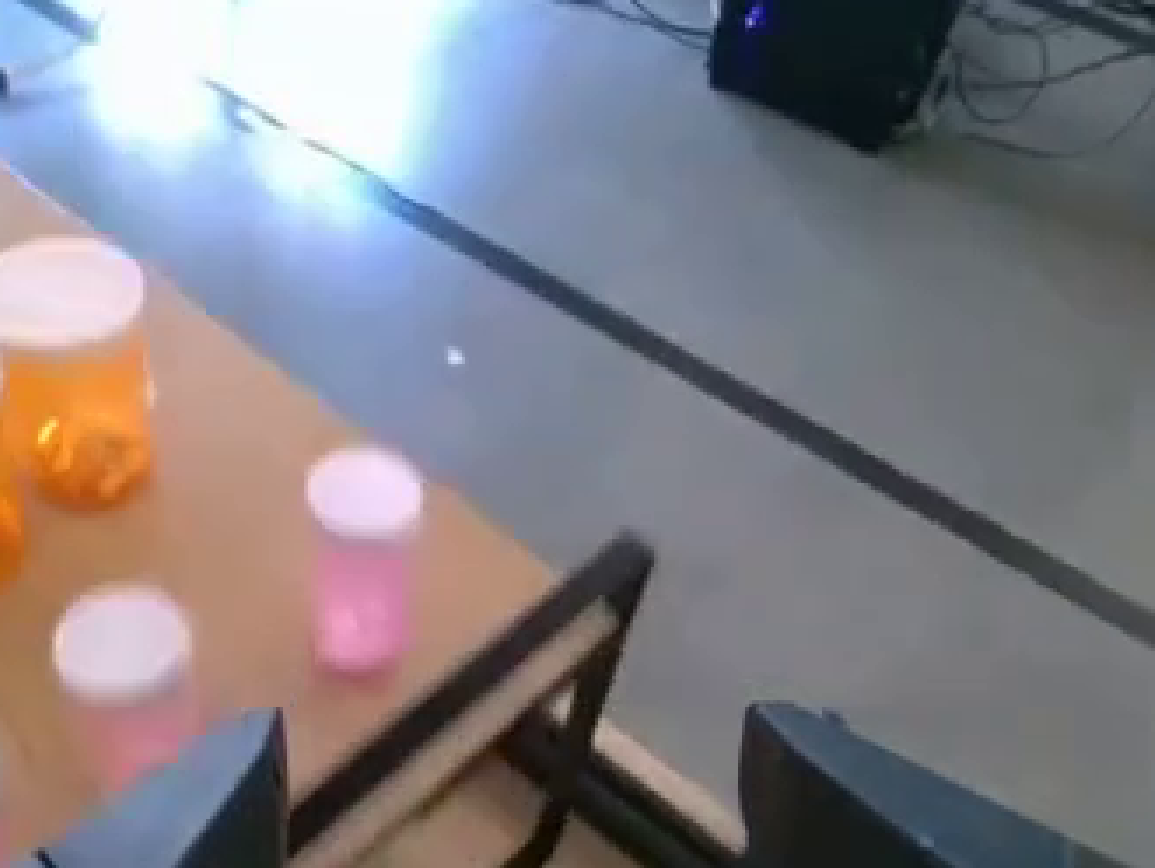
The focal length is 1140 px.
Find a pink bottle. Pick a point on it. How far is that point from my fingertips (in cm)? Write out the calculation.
Where the fingertips would meet: at (535, 745), depth ~ 10.9 cm
Pink bottle: at (369, 488), depth ~ 27.0 cm
Ahead = object depth - fingertip depth = 27.0 - 10.9 = 16.1 cm
Right of the fingertips ~ -2.4 cm
Down from the fingertips ~ -3.4 cm
Distance = sqrt(ahead**2 + right**2 + down**2) = sqrt(16.1**2 + (-2.4)**2 + (-3.4)**2) = 16.6 cm
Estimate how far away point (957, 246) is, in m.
2.353
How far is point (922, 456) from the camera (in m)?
1.898
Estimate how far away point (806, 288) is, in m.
2.204
